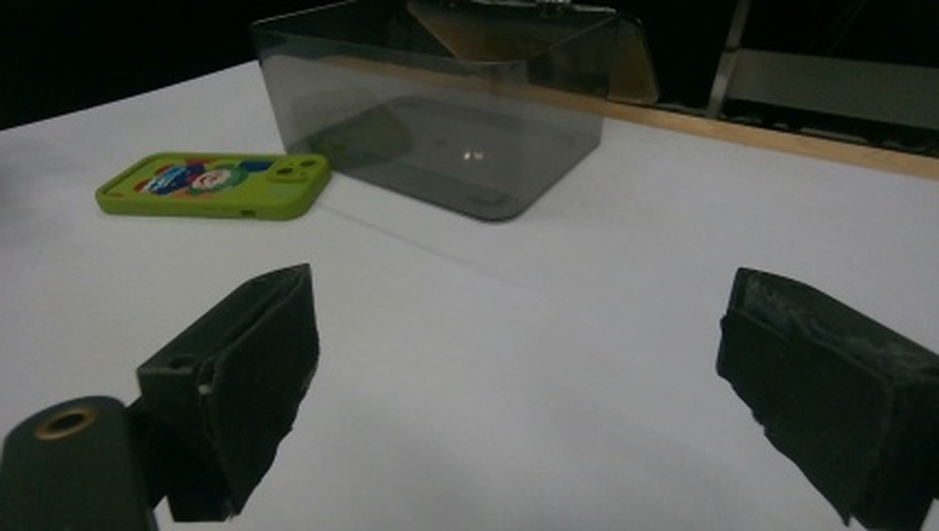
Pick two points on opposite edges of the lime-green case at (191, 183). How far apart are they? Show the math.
Physical size: about 15.7 cm
Endpoints: (107, 182), (324, 187)
Size in the image = sqrt((324 - 107)^2 + (187 - 182)^2) = 217 px
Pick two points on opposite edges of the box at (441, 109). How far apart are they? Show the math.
Physical size: about 25.0 cm
Endpoints: (274, 107), (602, 112)
Size in the image = sqrt((602 - 274)^2 + (112 - 107)^2) = 328 px
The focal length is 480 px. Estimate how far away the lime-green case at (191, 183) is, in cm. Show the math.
Distance = focal length * physical size / size in the image = 480 * 15.7 / 217 = 34.7 cm
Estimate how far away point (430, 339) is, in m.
0.229
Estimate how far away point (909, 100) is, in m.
1.344
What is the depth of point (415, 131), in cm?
29.9
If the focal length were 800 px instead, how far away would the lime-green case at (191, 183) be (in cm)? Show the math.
Distance = focal length * physical size / size in the image = 800 * 15.7 / 217 = 57.9 cm
